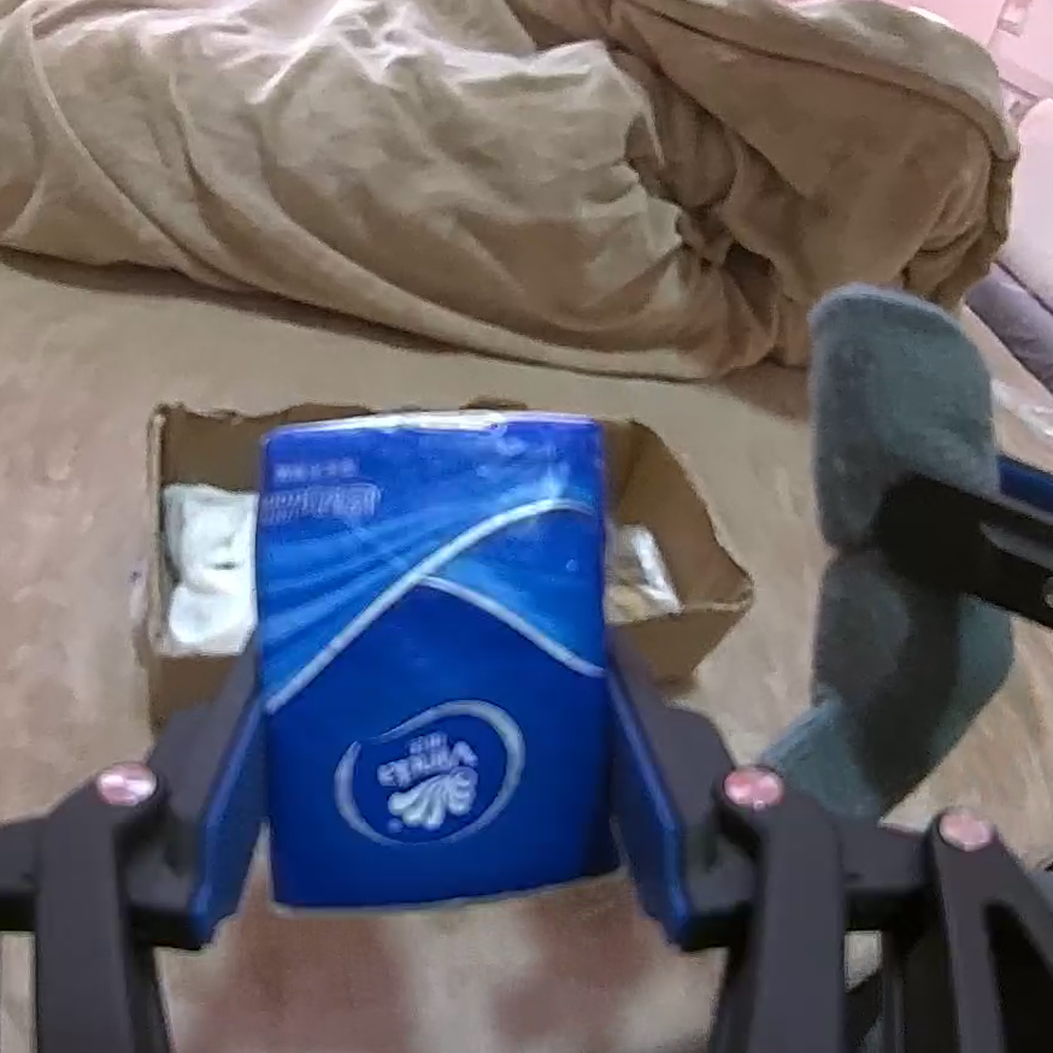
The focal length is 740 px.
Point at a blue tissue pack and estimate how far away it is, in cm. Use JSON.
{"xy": [429, 649], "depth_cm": 9.8}
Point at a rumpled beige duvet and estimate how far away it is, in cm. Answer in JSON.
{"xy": [342, 131], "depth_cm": 45.3}
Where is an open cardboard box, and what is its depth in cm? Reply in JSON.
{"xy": [694, 553], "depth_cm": 34.4}
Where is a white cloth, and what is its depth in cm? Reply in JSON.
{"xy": [205, 553], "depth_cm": 28.9}
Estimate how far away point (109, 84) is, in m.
0.42
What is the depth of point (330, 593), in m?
0.10
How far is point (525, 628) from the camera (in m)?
0.10
